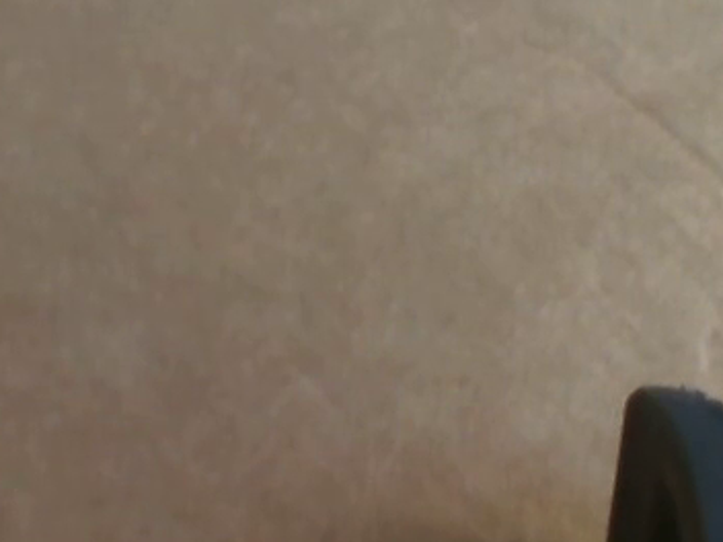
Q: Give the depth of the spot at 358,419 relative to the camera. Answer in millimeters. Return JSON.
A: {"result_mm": 126}
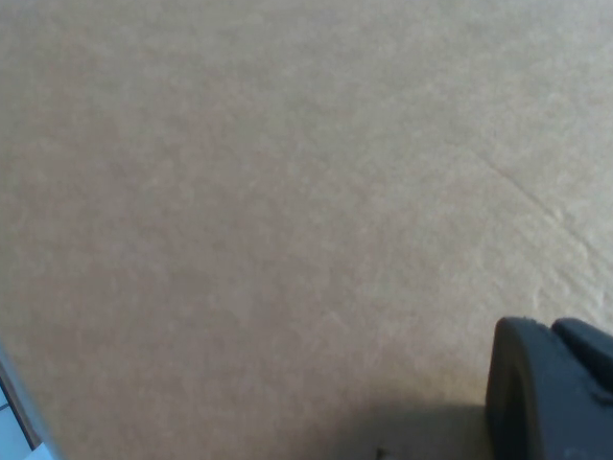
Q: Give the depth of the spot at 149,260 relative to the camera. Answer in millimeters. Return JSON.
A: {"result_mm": 137}
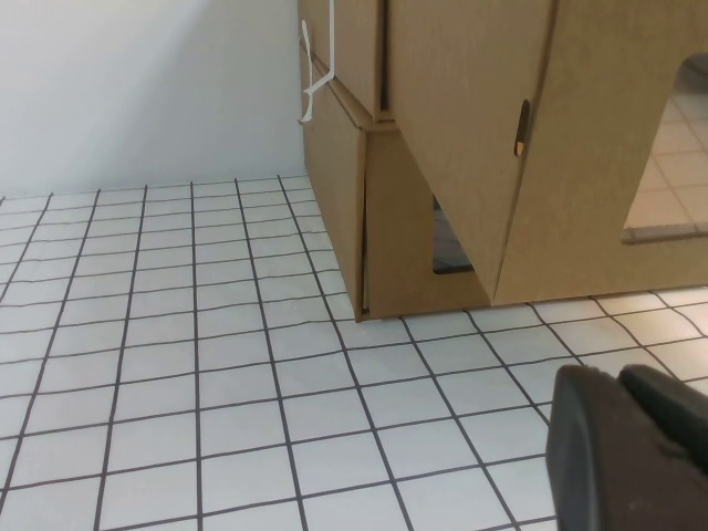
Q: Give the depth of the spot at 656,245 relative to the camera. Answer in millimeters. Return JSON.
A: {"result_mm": 261}
